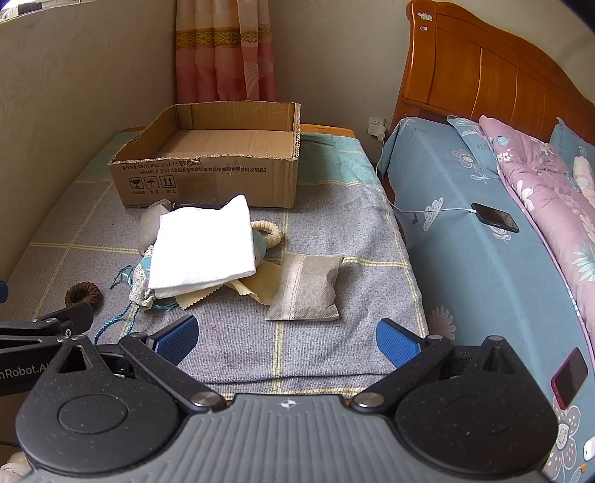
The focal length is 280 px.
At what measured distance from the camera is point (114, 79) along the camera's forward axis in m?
0.45

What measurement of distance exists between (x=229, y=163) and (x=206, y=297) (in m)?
0.15

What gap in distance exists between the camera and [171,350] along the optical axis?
0.10 meters

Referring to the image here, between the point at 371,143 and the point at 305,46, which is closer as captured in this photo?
the point at 305,46

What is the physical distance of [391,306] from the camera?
27.0 centimetres

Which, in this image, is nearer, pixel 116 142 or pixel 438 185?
pixel 116 142

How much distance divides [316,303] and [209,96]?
0.87 m

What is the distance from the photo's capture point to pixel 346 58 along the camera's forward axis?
3.344 ft

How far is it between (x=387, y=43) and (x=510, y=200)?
0.89 meters

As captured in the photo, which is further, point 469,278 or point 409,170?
point 409,170

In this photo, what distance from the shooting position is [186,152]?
415 millimetres

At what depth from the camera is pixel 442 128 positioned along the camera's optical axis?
97.1 centimetres

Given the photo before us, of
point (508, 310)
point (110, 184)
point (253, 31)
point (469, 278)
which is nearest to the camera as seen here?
point (110, 184)

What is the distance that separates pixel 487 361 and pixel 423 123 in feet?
3.89

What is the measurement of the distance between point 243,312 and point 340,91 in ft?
4.13

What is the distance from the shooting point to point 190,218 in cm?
27.9

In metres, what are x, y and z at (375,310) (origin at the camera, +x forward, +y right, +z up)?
(0.266, 0.087, -0.056)

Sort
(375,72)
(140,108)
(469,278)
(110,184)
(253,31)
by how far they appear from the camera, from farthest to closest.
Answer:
1. (375,72)
2. (253,31)
3. (140,108)
4. (469,278)
5. (110,184)

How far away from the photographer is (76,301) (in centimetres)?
24.0

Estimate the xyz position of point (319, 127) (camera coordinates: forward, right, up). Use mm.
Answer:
(557, 66, 278)

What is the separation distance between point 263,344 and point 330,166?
0.32m

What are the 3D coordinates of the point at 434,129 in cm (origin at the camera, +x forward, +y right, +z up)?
(94.4, 59.9, 51.7)

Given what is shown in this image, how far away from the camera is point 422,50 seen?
2.689ft
